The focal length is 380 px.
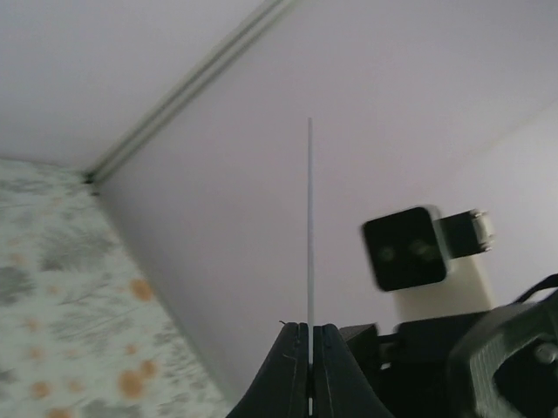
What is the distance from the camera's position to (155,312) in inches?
25.36

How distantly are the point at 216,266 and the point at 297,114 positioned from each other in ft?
1.05

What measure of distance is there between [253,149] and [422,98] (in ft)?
1.01

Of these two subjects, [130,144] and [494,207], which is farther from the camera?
[130,144]

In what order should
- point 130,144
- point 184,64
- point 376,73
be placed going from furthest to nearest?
point 130,144, point 184,64, point 376,73

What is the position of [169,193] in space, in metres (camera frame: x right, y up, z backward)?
(-0.212, 0.030, -0.750)

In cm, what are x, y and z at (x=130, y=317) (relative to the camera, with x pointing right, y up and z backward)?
(-22.7, -16.6, -59.2)

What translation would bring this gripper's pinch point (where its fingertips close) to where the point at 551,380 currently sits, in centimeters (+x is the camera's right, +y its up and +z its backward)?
(9.5, -3.1, -4.0)

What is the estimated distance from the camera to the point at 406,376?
17.8 cm

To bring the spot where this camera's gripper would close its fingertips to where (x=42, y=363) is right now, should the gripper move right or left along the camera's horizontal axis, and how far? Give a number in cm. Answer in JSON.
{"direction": "left", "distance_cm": 27.5}

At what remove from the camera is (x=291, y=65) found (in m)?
0.68

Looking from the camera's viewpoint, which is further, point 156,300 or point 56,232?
point 156,300

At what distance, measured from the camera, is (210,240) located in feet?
2.38

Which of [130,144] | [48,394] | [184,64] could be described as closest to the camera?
[48,394]

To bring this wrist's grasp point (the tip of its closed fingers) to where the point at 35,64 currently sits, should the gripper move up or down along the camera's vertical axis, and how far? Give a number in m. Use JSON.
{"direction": "up", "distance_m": 0.221}

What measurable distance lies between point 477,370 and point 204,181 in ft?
2.18

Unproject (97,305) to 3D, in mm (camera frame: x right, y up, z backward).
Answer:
(-260, -138, -558)

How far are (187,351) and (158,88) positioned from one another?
0.46 meters

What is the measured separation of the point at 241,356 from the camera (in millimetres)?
712

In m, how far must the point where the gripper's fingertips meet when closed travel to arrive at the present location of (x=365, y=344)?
0.09

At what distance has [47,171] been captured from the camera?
66.4 cm

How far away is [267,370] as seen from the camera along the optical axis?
6.8cm

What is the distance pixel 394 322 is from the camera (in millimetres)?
629

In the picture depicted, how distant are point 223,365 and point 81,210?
0.37 m

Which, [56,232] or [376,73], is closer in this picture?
[56,232]

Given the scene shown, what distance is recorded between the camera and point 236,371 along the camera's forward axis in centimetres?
70.5

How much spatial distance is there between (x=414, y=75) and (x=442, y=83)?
47 mm
